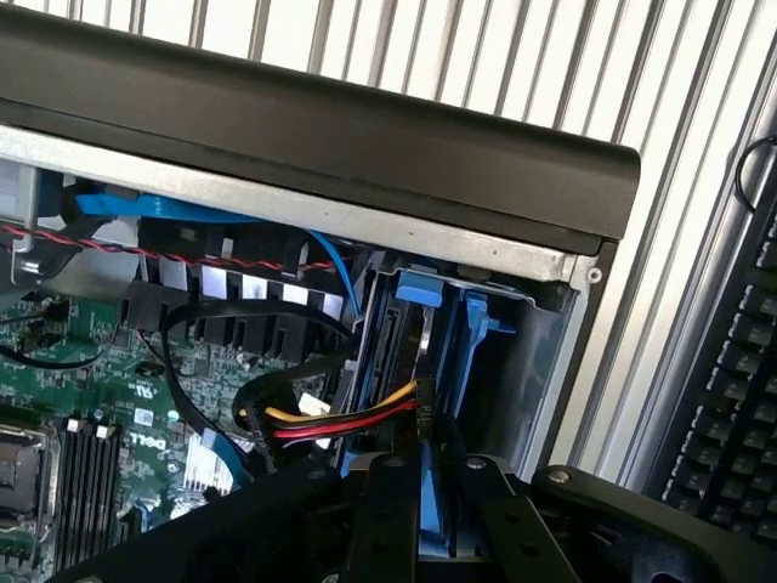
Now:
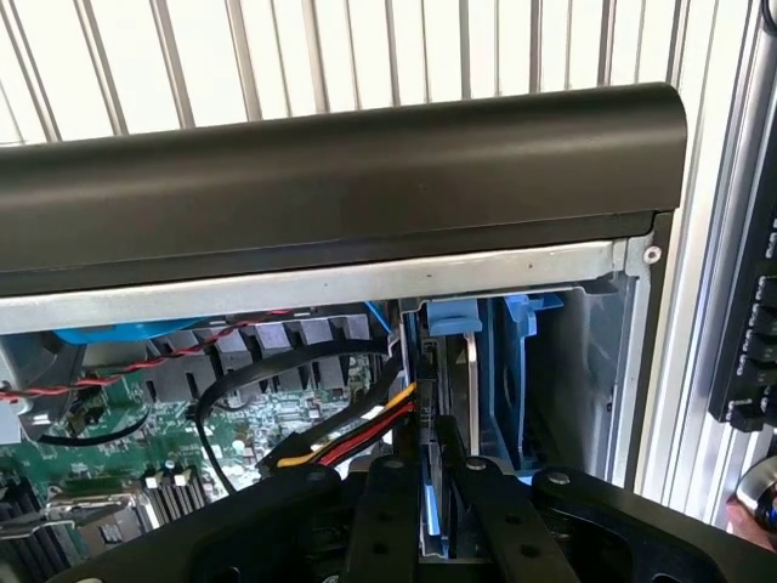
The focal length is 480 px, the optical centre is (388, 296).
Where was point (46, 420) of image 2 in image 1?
[34, 271]
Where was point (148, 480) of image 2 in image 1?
[71, 421]
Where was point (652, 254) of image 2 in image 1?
[594, 274]
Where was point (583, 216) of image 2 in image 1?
[546, 223]
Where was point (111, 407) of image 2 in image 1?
[68, 338]
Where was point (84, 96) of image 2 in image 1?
hidden
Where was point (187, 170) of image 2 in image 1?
[253, 86]
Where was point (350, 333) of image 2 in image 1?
[323, 308]
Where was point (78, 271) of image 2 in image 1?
[132, 135]
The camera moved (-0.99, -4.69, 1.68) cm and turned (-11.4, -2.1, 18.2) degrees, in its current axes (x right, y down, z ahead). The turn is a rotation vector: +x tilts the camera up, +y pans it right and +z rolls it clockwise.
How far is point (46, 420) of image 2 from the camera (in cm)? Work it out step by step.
Match in image 1: (34, 271)
Lens distortion: small
With the camera's turn undone = (34, 271) rotated by (11.4, 2.1, -18.2) degrees = (53, 285)
Disparity in y = 285 - 420 = -135 px
Pixels from centre = 285 - 296 = -11 px
Depth = (focal length * move down - pixels from centre * move ahead) / disparity = (480 * (-4.69) - (-11) * 1.68) / (-135) = (-2251.2 - (-18.48)) / (-135) = -2232.72 / (-135) = 16.5 cm
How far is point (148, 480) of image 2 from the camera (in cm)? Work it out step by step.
Match in image 1: (71, 421)
Lens distortion: small
With the camera's turn undone = (71, 421) rotated by (11.4, 2.1, -18.2) degrees = (146, 405)
Disparity in y = 405 - 480 = -75 px
Pixels from centre = 405 - 296 = 109 px
Depth = (focal length * move down - pixels from centre * move ahead) / disparity = (480 * (-4.69) - 109 * 1.68) / (-75) = (-2251.2 - 183.12) / (-75) = -2434.32 / (-75) = 32.5 cm
